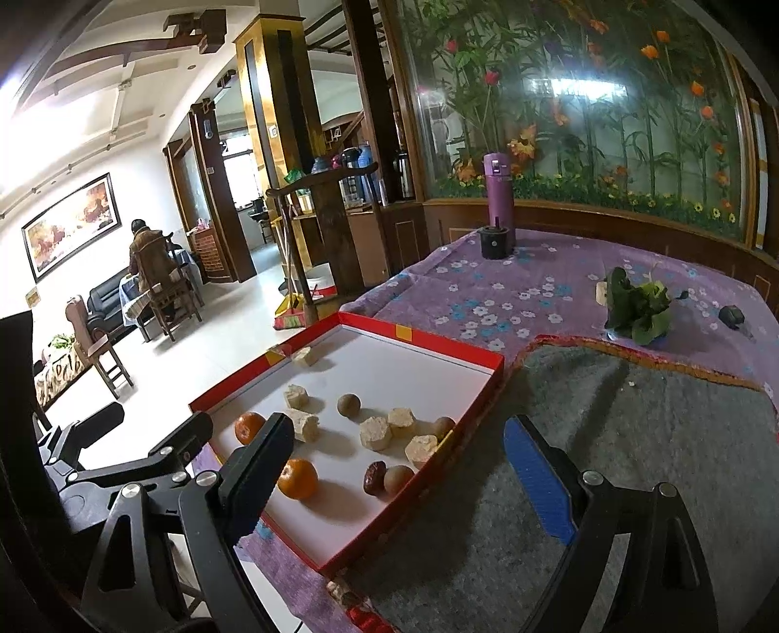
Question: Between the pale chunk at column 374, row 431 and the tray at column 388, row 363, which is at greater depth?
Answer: The tray.

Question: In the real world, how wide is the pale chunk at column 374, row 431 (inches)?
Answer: 1.1 inches.

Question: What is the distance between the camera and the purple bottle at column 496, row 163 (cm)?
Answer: 55.2 centimeters.

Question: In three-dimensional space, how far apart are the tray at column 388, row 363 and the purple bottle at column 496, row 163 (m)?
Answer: 0.506 meters.

